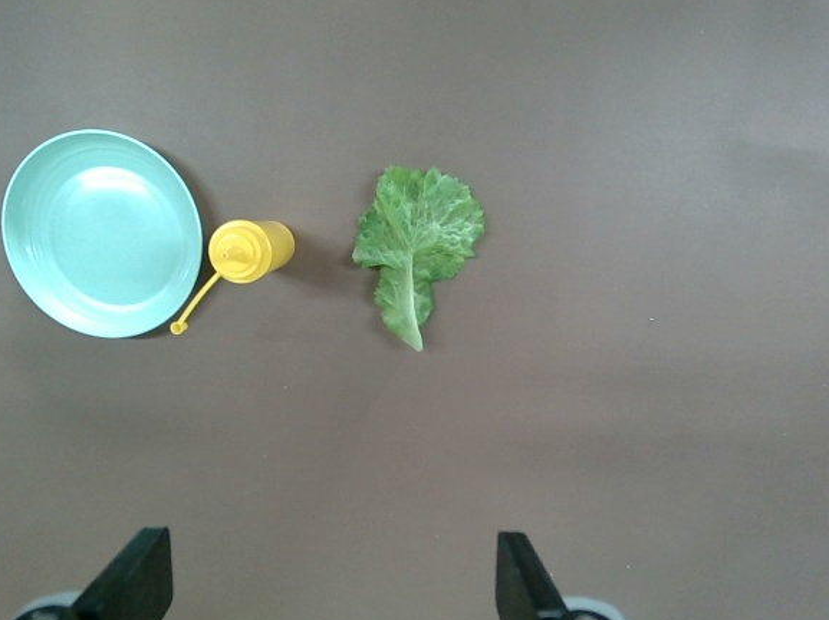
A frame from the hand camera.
- An arrow in the image starts at the green lettuce leaf and ends at the yellow squeeze bottle at column 250, row 250. Ignoring vertical movement, which way does it point, right or left?
= left
- Which edge of the image, left or right, should be trimmed inward to remove the green lettuce leaf while keeping the yellow squeeze bottle at column 250, row 250?
= right
